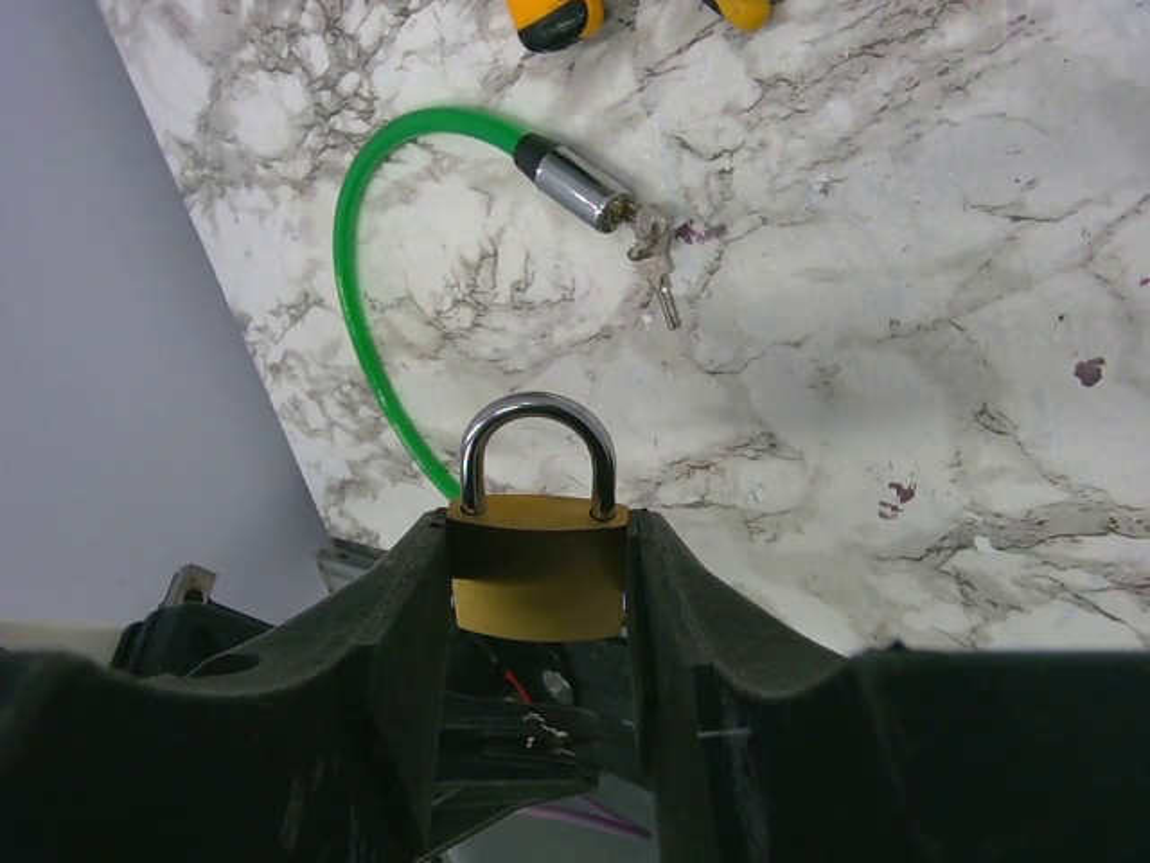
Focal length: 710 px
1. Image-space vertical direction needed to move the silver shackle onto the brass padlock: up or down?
down
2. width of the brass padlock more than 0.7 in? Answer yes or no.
Yes.
